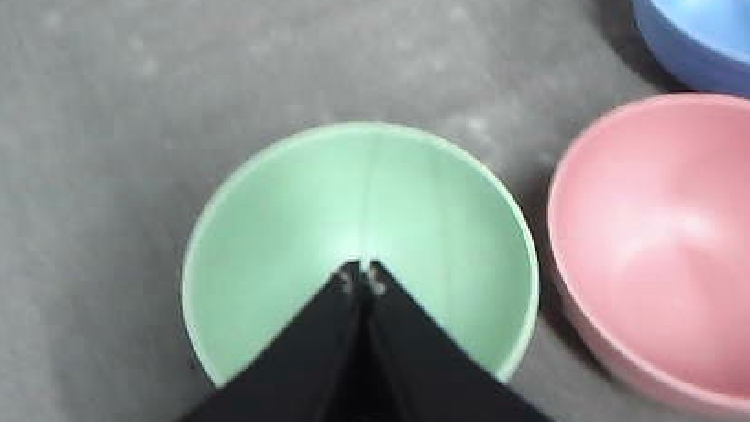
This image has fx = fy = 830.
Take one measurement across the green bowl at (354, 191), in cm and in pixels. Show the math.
Real span ≈ 15.1 cm
Edges: (187, 255), (535, 249)
Apparent span = sqrt((535 - 187)^2 + (255 - 249)^2) = 348 px
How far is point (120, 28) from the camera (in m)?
0.545
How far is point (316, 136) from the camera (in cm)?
39.6
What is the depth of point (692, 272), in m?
0.424
